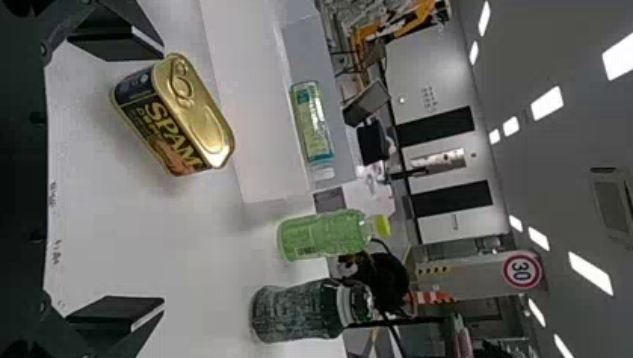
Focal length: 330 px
Q: I want to know how far the bottle at pixel (311, 126) is from the spot at (299, 221). Round it.
A: 19 cm
Q: distance from camera to the bottle at pixel (311, 126)? Round it.
A: 59 cm
Q: Give me the depth of the spot at (278, 144). Round it.
A: 38 cm
Q: Can you see whether the spot at (609, 139) or the spot at (216, 259) is farther from the camera?
A: the spot at (609, 139)
Q: For my depth test, please say which of the spot at (299, 221) and the spot at (357, 120) is the farther object.
A: the spot at (357, 120)
